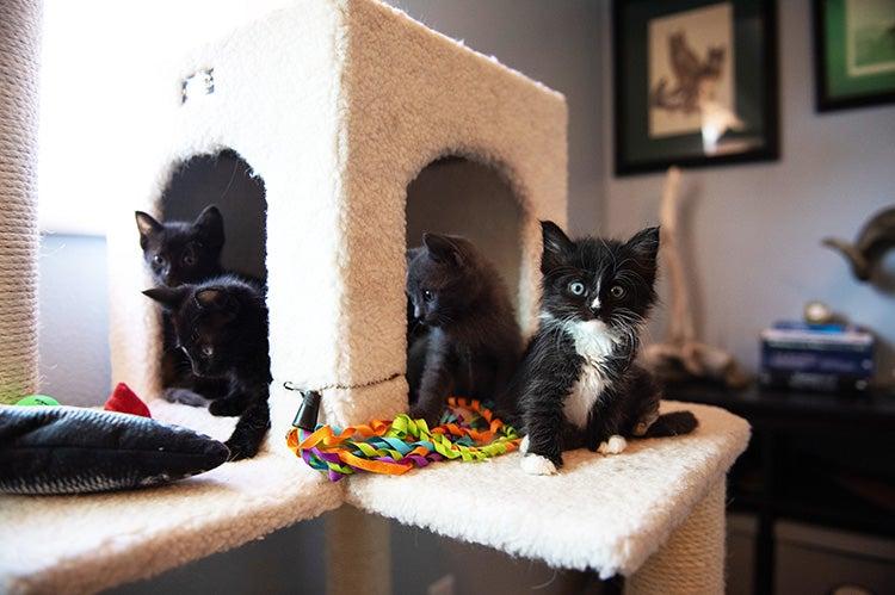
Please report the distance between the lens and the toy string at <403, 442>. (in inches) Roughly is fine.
Close to 24 in.

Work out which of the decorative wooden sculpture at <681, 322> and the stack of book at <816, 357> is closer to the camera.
It's the stack of book.

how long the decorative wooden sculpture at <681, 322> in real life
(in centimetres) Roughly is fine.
44 cm, roughly.

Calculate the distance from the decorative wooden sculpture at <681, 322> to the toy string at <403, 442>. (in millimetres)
It comes to 1082 mm.

